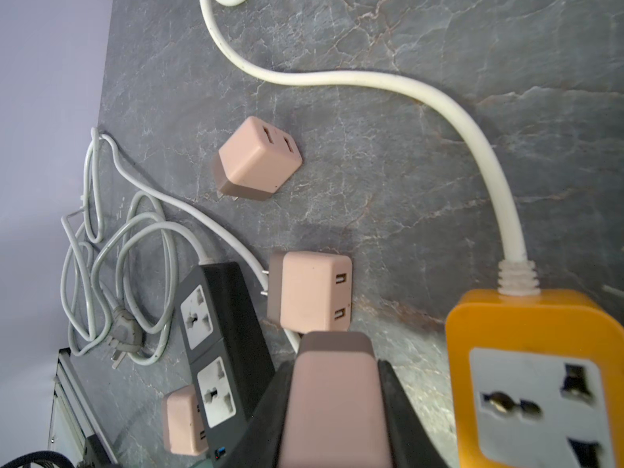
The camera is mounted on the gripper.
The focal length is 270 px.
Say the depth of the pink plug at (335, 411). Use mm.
69
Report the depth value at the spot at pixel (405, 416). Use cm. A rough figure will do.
7
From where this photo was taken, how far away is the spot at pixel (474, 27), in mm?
119
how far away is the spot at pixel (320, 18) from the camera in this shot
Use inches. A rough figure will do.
7
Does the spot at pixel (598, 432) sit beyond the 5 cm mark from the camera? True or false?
true
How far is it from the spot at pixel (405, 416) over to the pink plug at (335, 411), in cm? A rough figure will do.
2
